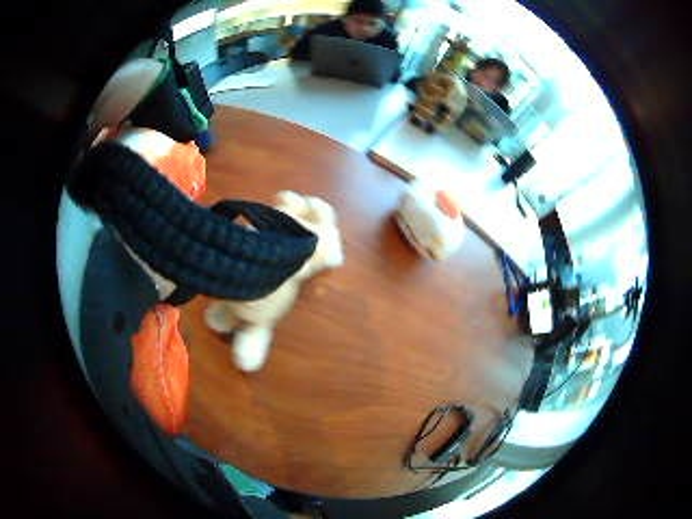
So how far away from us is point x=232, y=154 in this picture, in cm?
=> about 22.4 cm
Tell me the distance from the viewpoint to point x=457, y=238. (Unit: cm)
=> about 18.5 cm
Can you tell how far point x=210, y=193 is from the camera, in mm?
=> about 193 mm
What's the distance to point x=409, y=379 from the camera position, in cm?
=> about 17.7 cm
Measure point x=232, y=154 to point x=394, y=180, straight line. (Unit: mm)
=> about 305 mm
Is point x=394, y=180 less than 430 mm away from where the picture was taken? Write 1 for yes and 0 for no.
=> 1
